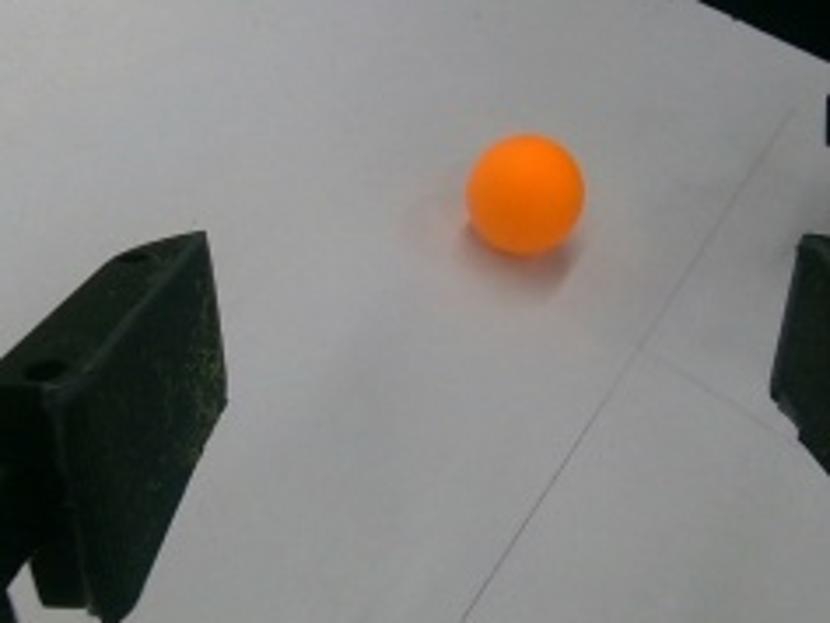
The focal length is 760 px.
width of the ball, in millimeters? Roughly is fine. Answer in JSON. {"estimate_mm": 38}
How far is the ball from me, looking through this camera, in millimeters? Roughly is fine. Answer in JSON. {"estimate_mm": 243}
